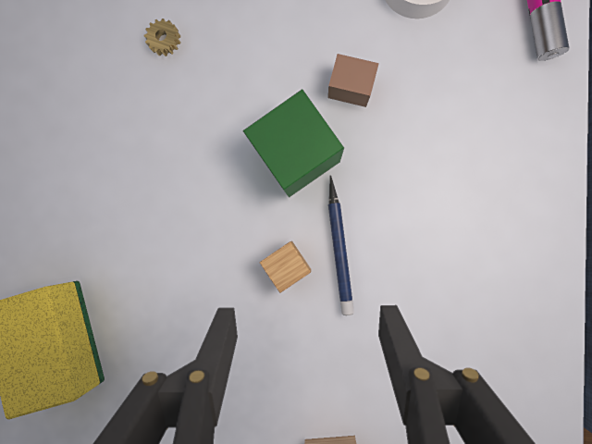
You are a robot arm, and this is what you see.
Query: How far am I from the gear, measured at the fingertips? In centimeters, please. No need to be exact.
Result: 28 centimeters
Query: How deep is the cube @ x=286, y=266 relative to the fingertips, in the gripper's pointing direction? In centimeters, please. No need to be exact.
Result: 11 centimeters
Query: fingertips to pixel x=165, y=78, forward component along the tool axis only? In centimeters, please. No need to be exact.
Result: 21 centimeters
